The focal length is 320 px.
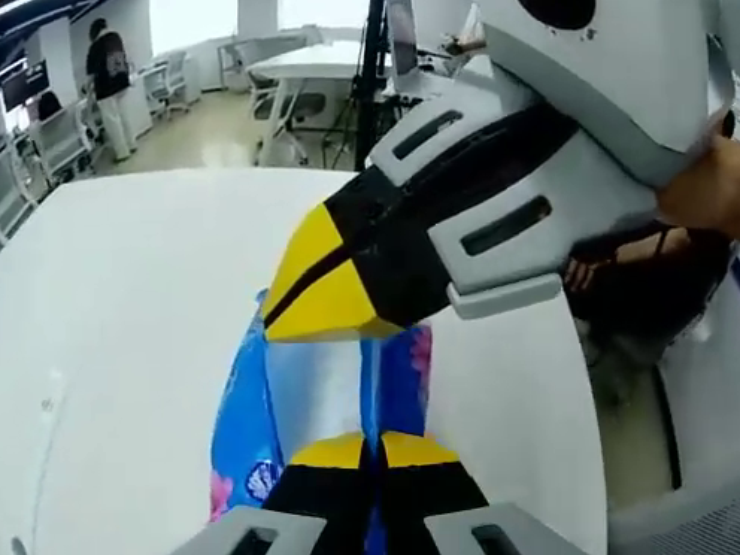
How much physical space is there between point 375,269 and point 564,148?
6.5 cm

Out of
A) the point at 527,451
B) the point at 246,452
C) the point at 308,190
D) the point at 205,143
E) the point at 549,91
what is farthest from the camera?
the point at 205,143

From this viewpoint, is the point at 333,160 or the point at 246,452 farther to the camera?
the point at 333,160

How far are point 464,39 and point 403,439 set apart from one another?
7.084 feet

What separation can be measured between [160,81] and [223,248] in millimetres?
4321

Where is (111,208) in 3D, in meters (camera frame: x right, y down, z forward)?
(-0.486, -0.137, 0.433)

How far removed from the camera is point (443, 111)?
9.4cm

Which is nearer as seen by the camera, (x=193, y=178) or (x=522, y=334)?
(x=522, y=334)

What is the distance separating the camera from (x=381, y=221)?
0.300ft

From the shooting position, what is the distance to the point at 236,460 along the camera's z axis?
0.327ft

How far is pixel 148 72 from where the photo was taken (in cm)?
256.4

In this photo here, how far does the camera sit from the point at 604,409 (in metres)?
0.931

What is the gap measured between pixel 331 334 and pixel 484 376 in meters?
0.226

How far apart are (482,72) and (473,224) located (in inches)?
2.45

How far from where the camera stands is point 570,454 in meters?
0.212

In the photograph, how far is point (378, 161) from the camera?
0.099 metres

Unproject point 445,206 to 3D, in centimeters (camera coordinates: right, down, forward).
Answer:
(2.2, -2.1, 8.9)

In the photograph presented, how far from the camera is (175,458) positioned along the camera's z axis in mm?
194

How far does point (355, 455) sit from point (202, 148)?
306.0cm

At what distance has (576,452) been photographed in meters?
0.212

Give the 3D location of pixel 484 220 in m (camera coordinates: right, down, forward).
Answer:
(0.030, -0.015, 0.077)

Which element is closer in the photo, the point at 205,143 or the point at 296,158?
the point at 296,158

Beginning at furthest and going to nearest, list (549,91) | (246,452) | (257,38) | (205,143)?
1. (257,38)
2. (205,143)
3. (246,452)
4. (549,91)
